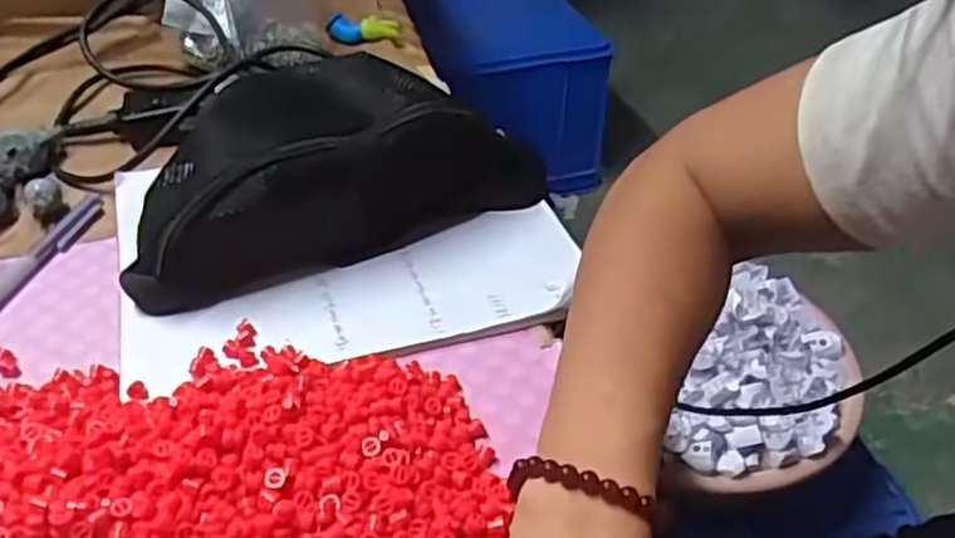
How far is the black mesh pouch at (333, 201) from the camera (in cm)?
55.4
